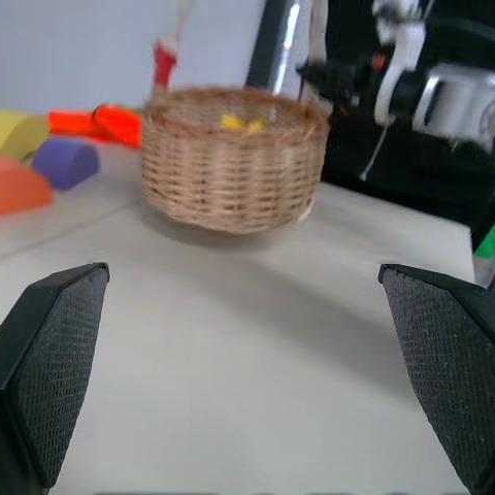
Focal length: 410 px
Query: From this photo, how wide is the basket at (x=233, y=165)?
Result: About 182 millimeters.
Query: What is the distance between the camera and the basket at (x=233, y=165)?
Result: The camera is 363 millimeters from the basket at (x=233, y=165).
